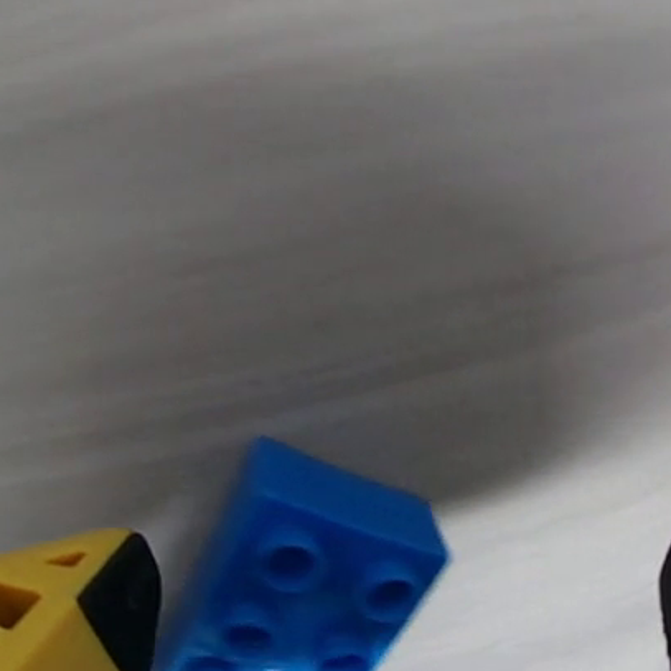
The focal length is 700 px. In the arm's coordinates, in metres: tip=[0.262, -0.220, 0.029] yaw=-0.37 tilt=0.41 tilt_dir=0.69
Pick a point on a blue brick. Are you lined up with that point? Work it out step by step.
Blue brick: at (292, 612)
Where the gripper would land: (401, 591)
Error right in the picture ~ -0.015 m
Error up in the picture ~ -0.003 m
Picture right, in the arm's axes = (cos(yaw), sin(yaw)) = (cos(-0.37), sin(-0.37)) = (0.932, -0.362)
Picture up, in the arm's axes = (-sin(yaw), cos(yaw)) = (0.362, 0.932)
Move = error right * picture right + error up * picture up = -0.015 * (0.932, -0.362) + (-0.003) * (0.362, 0.932) = (-0.015, 0.003) m
Goal = tip + move = (0.262, -0.220) + (-0.015, 0.003) = (0.247, -0.217) m
Length of the move = sqrt((-0.015)**2 + 0.003**2) = 0.015 m
Lined up (within 0.02 m)? 0.015 < 0.02, so yes
